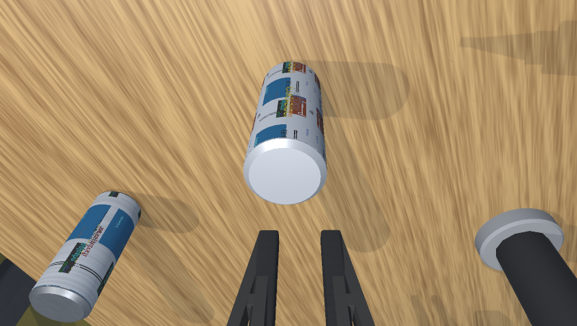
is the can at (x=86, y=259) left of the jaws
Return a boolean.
True
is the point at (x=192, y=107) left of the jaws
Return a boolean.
True
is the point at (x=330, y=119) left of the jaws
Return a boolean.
False
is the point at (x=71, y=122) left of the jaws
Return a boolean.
True
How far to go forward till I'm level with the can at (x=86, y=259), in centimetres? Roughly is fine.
13 centimetres
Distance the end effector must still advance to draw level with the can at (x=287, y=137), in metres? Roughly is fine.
0.09 metres
